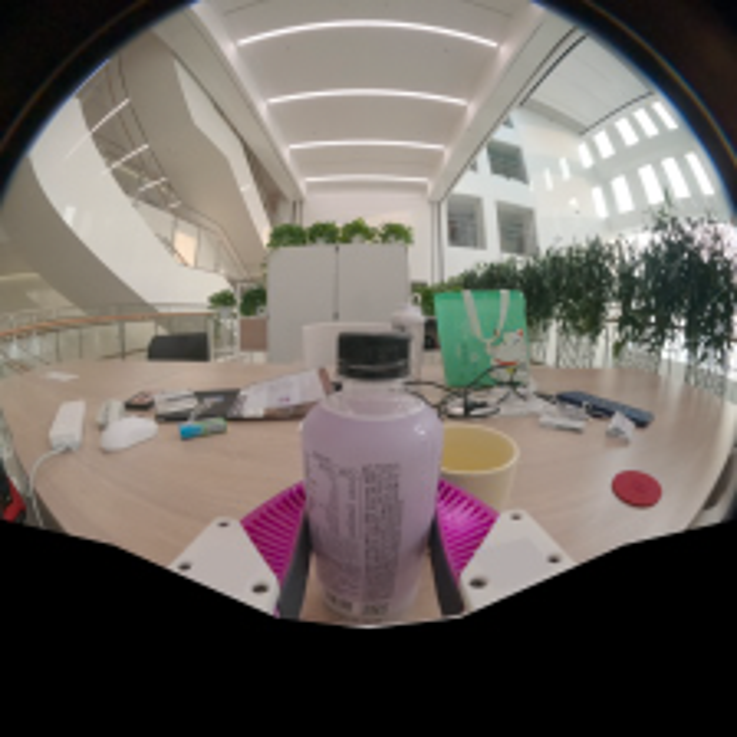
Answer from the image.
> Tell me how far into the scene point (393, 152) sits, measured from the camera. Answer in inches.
222.5 inches.
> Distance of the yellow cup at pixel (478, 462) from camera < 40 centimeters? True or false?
True.
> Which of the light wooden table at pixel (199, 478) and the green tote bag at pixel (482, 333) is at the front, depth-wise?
The light wooden table.
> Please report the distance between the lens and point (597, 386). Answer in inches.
28.2 inches.
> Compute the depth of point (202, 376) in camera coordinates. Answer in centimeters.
82.7 centimeters.
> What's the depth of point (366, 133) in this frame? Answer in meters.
4.824 meters.
